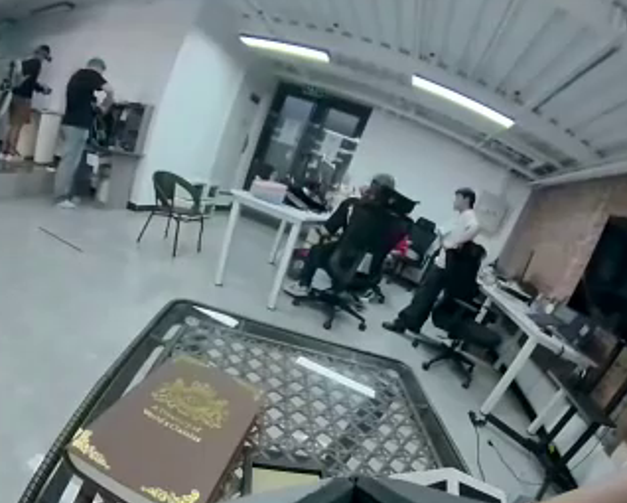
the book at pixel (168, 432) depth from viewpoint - 27.2 centimetres.
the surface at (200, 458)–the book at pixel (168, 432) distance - 4.8 centimetres.
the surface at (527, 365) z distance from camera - 232.0 centimetres.
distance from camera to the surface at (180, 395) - 33.2 centimetres.
